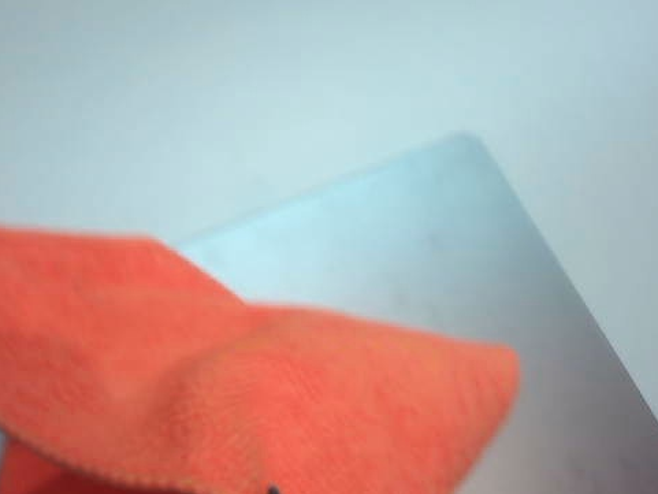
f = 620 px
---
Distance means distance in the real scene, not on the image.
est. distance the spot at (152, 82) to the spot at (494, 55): 0.197 m
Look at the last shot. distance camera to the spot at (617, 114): 0.374 m
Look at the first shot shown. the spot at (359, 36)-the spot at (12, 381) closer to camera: the spot at (12, 381)
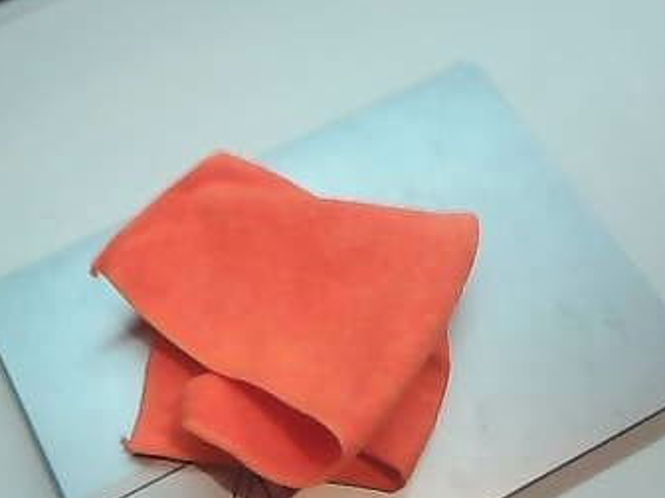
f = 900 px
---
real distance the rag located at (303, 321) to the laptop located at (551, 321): 0.141 m
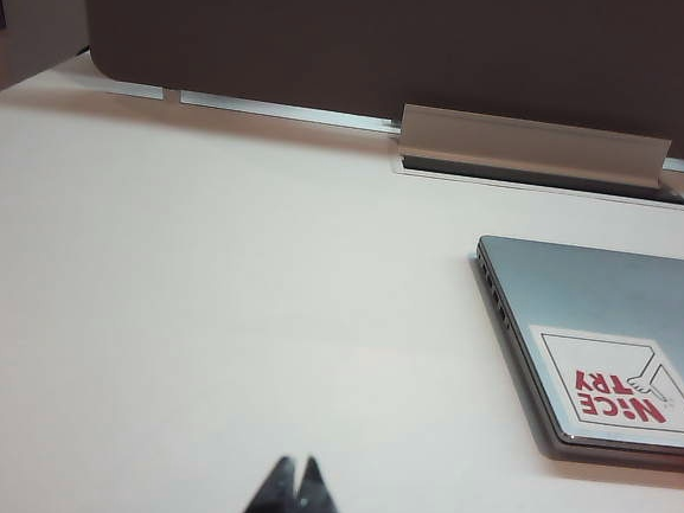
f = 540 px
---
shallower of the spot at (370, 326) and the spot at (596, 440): the spot at (596, 440)
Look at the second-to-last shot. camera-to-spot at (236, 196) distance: 0.470 m
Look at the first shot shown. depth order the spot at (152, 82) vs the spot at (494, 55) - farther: the spot at (494, 55)
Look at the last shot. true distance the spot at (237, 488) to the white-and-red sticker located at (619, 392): 0.231 m
